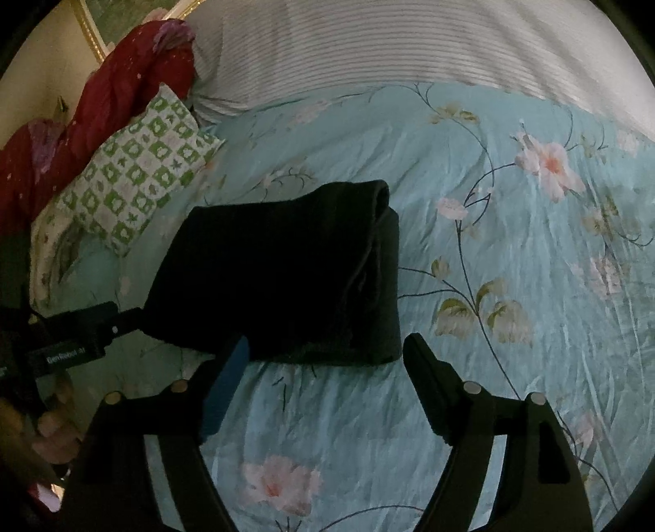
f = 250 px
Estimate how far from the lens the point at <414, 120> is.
284 millimeters.

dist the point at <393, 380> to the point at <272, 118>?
Just about 476 millimeters.

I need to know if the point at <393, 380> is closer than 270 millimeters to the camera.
yes

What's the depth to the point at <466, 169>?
I'd estimate 231 millimeters.

